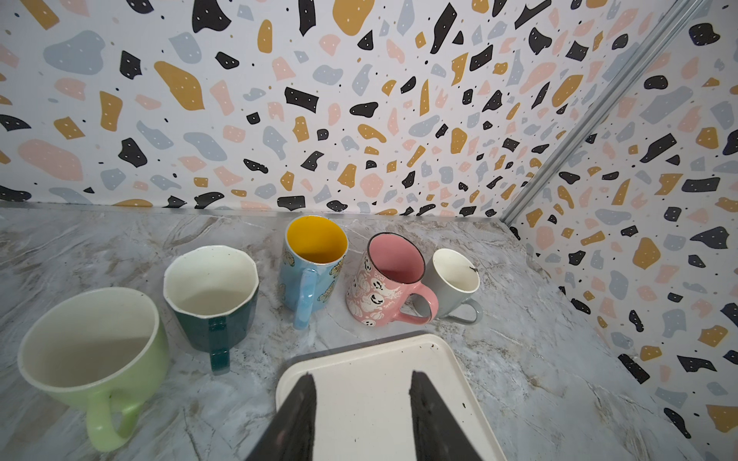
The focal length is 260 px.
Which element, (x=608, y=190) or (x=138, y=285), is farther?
(x=608, y=190)

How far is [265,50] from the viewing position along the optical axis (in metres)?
0.352

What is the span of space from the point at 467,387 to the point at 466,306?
15.5 centimetres

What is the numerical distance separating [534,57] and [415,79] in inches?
9.66

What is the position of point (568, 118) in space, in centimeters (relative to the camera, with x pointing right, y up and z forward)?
(49.2, 27.8, 62.4)

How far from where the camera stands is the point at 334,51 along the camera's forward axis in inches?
14.93

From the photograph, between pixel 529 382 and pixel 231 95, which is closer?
pixel 231 95

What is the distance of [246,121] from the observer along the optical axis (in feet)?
1.330

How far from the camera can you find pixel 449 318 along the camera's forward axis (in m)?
0.459

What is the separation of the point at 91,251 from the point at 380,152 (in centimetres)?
47.6

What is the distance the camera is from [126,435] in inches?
8.50

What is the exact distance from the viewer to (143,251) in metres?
0.375

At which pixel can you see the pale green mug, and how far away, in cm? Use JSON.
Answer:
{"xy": [91, 343], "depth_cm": 24.1}

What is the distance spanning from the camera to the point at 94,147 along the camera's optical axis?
1.194ft

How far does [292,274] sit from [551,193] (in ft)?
2.448

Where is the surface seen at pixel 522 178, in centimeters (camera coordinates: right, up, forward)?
(44.6, 16.7, 73.1)

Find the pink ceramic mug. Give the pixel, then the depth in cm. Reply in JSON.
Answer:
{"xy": [383, 287], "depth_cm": 34.0}

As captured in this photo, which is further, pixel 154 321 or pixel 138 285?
pixel 138 285

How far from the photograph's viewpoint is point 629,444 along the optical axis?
421mm
